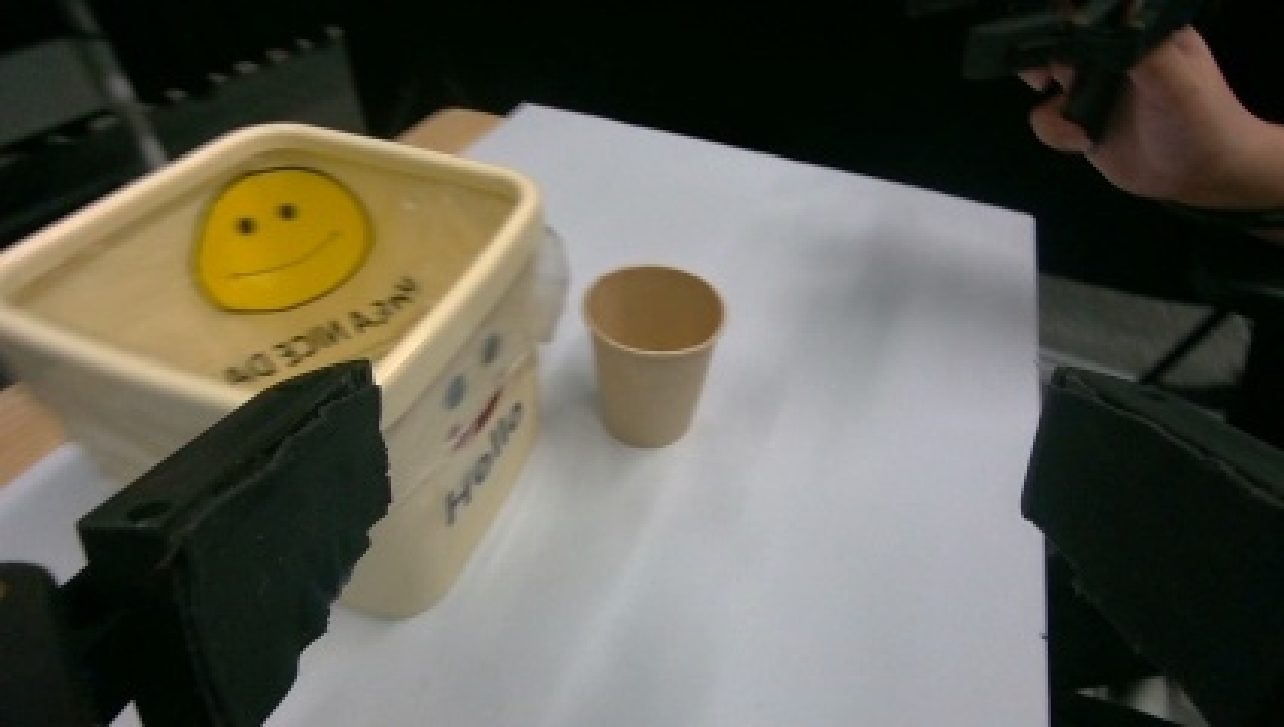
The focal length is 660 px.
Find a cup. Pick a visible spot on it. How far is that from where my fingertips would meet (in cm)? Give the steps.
Where the fingertips would meet: pixel (698, 407), depth ≈ 11.4 cm
Cup: pixel (652, 307), depth ≈ 37.5 cm
Forward = object depth - fingertip depth = 37.5 - 11.4 = 26.1 cm
Right of the fingertips ≈ -0.4 cm
Down from the fingertips ≈ -4.0 cm
Total distance = √(forward² + right² + down²) = √(26.1² + (-0.4)² + (-4.0)²) = 26.4 cm
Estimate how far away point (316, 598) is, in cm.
7.4
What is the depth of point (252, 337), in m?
0.34
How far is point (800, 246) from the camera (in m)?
0.52
